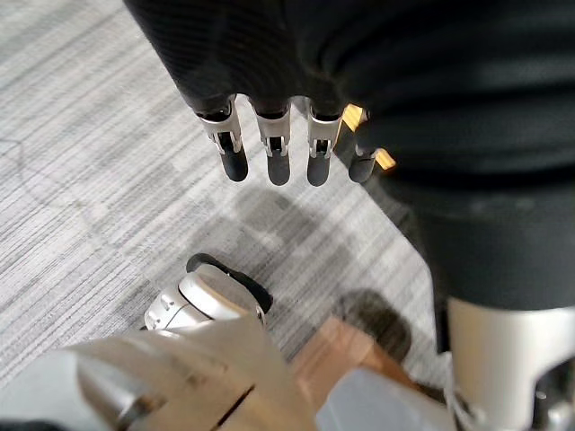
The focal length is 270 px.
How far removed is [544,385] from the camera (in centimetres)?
6.2

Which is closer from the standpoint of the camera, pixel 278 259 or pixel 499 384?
pixel 499 384

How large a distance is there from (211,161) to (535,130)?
1.757 feet

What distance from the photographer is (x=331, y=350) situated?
0.477 m

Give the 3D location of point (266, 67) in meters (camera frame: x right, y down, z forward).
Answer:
(-0.008, -0.045, 0.077)

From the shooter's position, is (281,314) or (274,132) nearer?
(274,132)

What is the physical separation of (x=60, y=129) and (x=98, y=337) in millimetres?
374

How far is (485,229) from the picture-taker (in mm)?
53

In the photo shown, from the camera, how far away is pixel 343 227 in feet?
1.907

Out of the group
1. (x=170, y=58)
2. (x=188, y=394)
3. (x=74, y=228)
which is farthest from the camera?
(x=74, y=228)

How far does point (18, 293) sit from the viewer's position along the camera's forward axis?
448mm

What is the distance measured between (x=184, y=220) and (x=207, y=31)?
0.484 m

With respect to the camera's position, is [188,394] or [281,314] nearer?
[188,394]

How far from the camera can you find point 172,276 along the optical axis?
1.639 feet

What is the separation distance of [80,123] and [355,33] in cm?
61.1

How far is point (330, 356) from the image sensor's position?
46.7 centimetres

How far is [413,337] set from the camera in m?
0.607

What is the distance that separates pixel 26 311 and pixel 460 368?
0.633m

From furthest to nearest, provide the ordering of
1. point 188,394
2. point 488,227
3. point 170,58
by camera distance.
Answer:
1. point 188,394
2. point 170,58
3. point 488,227

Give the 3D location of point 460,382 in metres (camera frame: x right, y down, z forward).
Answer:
(0.046, 0.044, 0.075)

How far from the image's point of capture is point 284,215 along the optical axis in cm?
55.1

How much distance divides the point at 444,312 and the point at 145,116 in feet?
1.936

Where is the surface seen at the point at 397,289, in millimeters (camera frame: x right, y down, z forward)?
(228, 145, 604)
